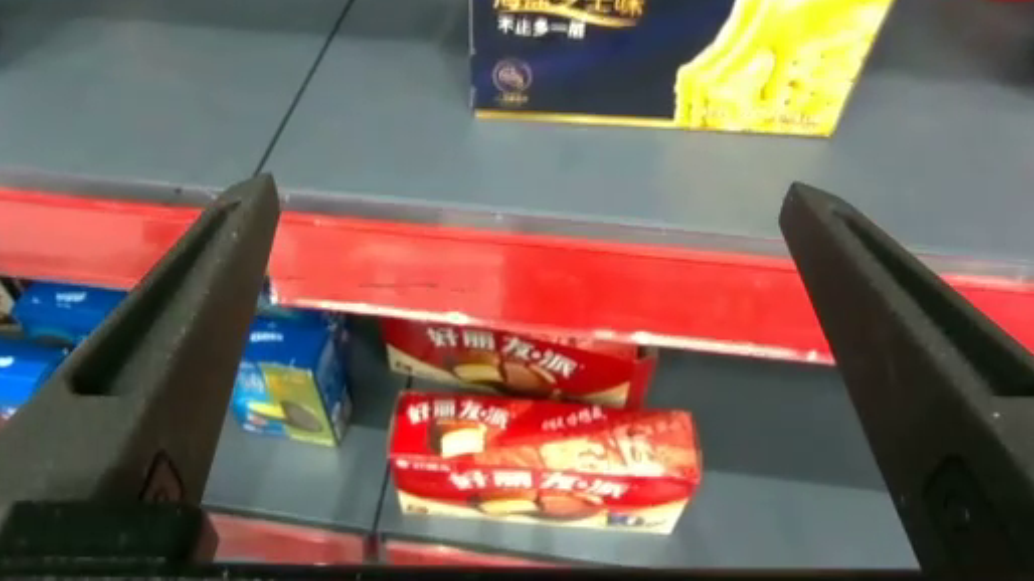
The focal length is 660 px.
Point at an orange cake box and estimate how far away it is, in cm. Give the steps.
Location: (497, 459)
Endpoints: (391, 450), (700, 474)
Size in pixels = sqrt((700 - 391)^2 + (474 - 450)^2) = 310 px
Real size ≈ 22.6 cm
Distance = focal length * real size / size in pixels = 660 * 22.6 / 310 = 48.1 cm
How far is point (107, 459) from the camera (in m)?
0.07
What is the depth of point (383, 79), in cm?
31.3
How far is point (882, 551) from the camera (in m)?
0.54
